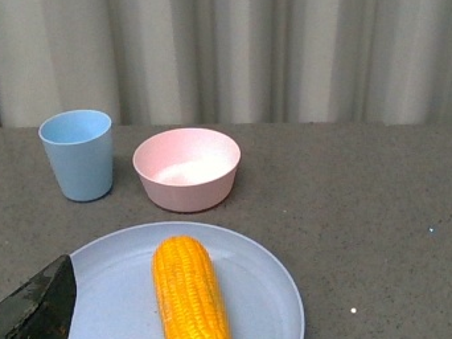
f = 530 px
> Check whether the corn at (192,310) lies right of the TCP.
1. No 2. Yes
1
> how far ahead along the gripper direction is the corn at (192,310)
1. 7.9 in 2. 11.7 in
1
